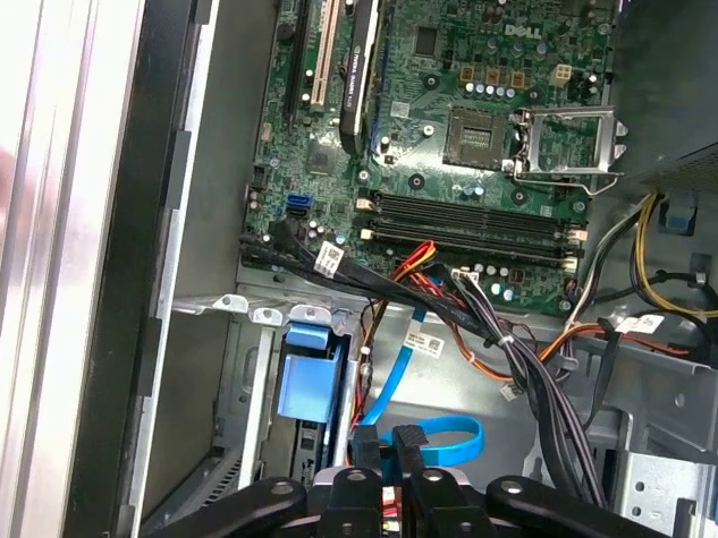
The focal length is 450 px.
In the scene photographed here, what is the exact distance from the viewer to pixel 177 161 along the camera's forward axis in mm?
179

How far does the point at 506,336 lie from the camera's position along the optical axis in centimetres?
25.6

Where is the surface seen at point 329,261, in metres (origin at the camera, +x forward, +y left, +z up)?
(0.256, 0.017, 0.004)

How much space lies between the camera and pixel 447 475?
0.383ft

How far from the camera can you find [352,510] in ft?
0.31

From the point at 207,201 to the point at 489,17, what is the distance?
0.807ft

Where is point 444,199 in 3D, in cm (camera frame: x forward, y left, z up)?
(32.8, -6.2, 5.0)

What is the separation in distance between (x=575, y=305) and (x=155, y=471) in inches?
11.20

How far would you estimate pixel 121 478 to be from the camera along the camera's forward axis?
0.575 ft

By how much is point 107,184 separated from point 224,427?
0.21 meters

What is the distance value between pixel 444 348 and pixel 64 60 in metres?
0.38

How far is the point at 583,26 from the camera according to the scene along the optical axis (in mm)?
326

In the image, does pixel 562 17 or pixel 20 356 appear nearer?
pixel 562 17

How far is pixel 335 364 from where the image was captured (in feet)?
0.62

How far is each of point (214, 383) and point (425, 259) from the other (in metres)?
0.18

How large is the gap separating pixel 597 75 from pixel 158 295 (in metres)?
0.33

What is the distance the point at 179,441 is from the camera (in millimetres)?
265

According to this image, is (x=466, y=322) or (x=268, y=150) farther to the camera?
(x=268, y=150)

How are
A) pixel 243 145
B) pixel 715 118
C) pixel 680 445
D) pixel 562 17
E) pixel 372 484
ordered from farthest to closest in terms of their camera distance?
pixel 562 17, pixel 243 145, pixel 715 118, pixel 680 445, pixel 372 484

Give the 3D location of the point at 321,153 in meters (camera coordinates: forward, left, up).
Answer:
(0.331, 0.027, 0.085)

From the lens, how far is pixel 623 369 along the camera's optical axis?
0.803ft

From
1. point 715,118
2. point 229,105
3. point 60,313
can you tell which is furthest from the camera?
point 60,313

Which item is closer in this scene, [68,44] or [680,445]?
[680,445]
